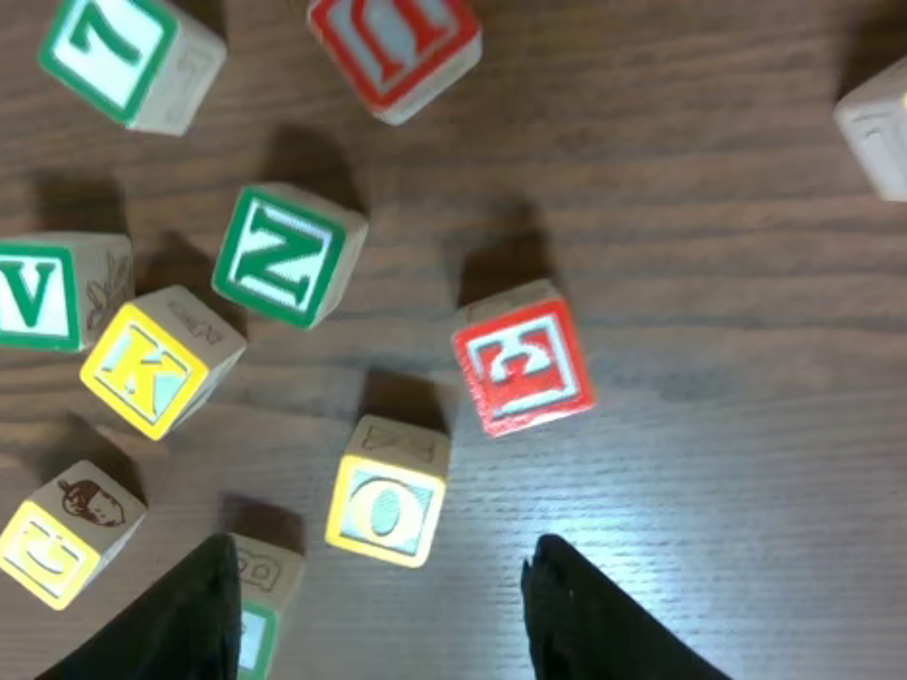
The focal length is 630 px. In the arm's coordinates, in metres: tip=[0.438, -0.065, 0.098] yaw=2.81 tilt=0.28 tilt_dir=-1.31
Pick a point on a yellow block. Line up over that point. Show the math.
Yellow block: pixel (143, 373)
Going straight down, the gripper lands at: (426, 383)
Offset right in the image ≈ -0.077 m
Offset up in the image ≈ 0.007 m
Image right, in the arm's axes = (cos(yaw), sin(yaw)) = (cos(2.81), sin(2.81)) = (-0.946, 0.326)
Image up, in the arm's axes = (-sin(yaw), cos(yaw)) = (-0.326, -0.946)
Move = offset right * image right + offset up * image up = -0.077 * (-0.946, 0.326) + 0.007 * (-0.326, -0.946) = (0.071, -0.032) m
Goal = tip + move = (0.438, -0.065) + (0.071, -0.032) = (0.509, -0.097) m
Distance to move = sqrt(0.071^2 + (-0.032)^2) = 0.078 m
Lined up before moving (within 0.02 m)? 0.078 >= 0.02, so no
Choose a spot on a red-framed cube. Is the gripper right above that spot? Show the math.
Red-framed cube: pixel (516, 339)
Going straight down, the gripper lands at: (426, 383)
Offset right in the image ≈ 0.024 m
Offset up in the image ≈ 0.021 m
Image right, in the arm's axes = (cos(yaw), sin(yaw)) = (cos(2.81), sin(2.81)) = (-0.946, 0.326)
Image up, in the arm's axes = (-sin(yaw), cos(yaw)) = (-0.326, -0.946)
Move = offset right * image right + offset up * image up = 0.024 * (-0.946, 0.326) + 0.021 * (-0.326, -0.946) = (-0.030, -0.012) m
Goal = tip + move = (0.438, -0.065) + (-0.030, -0.012) = (0.408, -0.077) m
Distance to move = sqrt((-0.030)^2 + (-0.012)^2) = 0.032 m
Lined up (within 0.02 m)? 0.032 >= 0.02, so no
